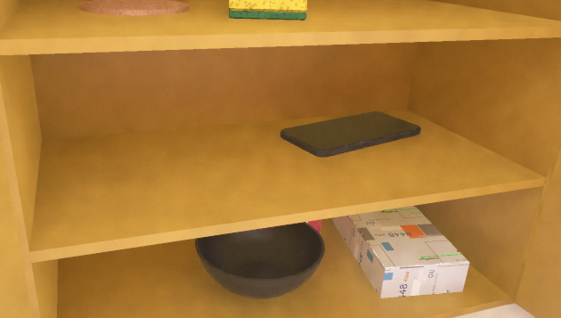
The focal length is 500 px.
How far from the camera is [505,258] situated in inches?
21.79

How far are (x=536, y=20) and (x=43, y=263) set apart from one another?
0.482 meters

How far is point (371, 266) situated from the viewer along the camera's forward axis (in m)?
0.553

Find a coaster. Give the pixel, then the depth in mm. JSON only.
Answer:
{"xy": [134, 6], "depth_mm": 414}

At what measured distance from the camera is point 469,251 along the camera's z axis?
1.977 ft

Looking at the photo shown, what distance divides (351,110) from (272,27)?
0.309 metres

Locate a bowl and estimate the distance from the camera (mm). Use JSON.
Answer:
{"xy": [263, 259], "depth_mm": 578}

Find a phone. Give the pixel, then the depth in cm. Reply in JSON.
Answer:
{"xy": [349, 134], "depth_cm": 56.0}

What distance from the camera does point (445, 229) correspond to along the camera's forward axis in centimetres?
63.8

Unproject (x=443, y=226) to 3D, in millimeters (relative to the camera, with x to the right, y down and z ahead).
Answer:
(204, 85, 642)

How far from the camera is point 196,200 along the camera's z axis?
0.411m

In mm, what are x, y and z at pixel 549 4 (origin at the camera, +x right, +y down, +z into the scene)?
(246, -141, 476)

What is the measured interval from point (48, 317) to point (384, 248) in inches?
13.44

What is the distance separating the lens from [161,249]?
0.591m

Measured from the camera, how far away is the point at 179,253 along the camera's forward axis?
0.587 metres

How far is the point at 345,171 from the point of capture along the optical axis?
484 mm
